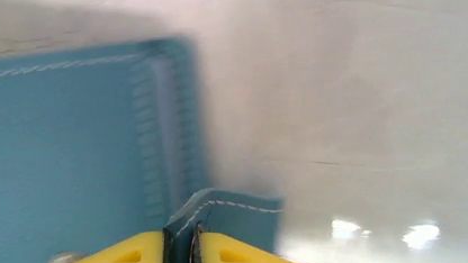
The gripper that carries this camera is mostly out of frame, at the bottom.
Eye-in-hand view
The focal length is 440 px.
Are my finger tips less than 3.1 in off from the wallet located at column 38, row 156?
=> yes
